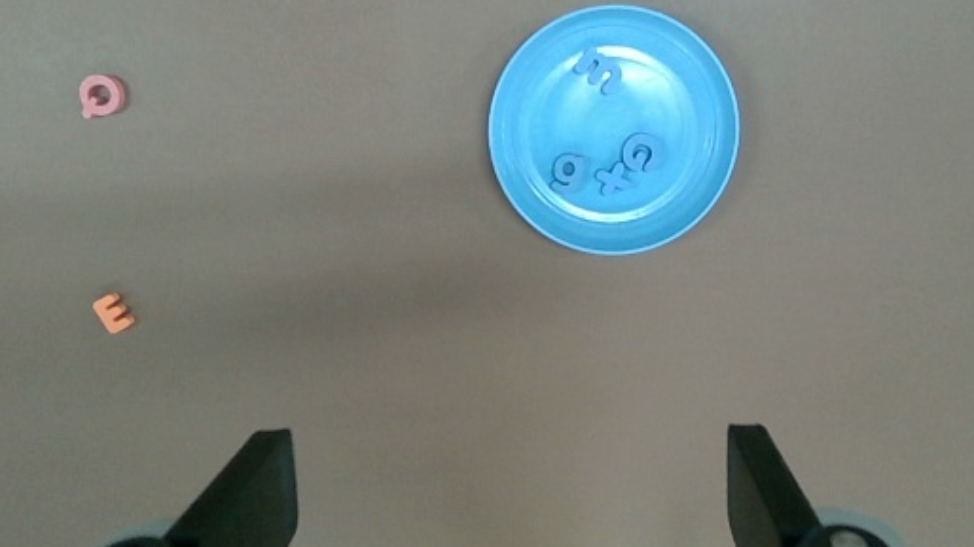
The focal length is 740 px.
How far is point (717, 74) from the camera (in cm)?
57.8
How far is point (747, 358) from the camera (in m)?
0.631
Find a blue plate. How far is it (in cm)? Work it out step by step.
Location: (679, 95)
Edge pixels: (487, 130), (739, 130)
Size in pixels = 739 − 487 = 252 px
Real size ≈ 19.9 cm
Depth = focal length × real size / size in pixels = 740 × 19.9 / 252 = 58.4 cm
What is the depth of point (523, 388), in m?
0.636
